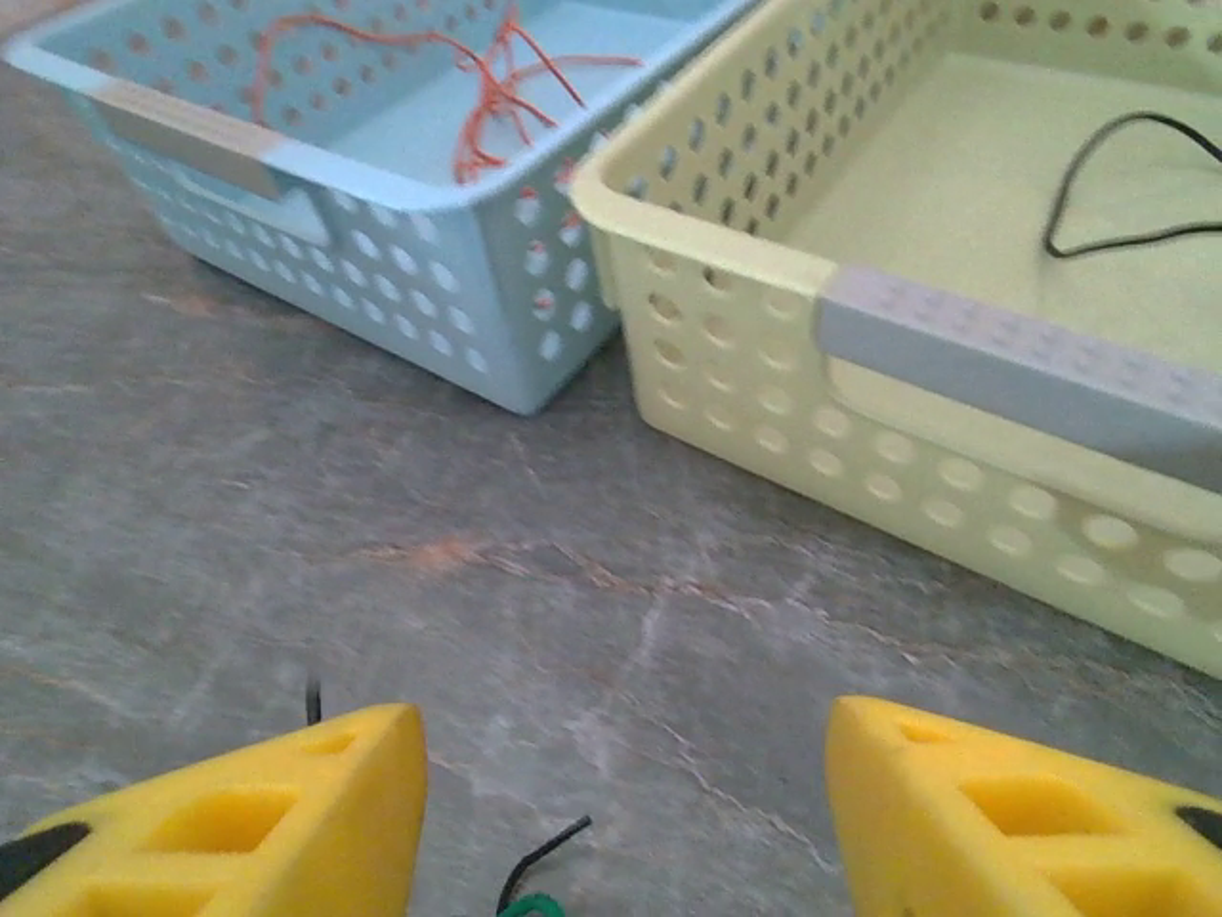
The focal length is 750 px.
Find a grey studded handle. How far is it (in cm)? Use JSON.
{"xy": [1114, 400], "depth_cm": 11.1}
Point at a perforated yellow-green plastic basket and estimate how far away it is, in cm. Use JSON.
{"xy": [816, 218], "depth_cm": 27.5}
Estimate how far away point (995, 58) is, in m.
0.337
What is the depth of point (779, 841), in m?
0.151
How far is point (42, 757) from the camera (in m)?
0.177
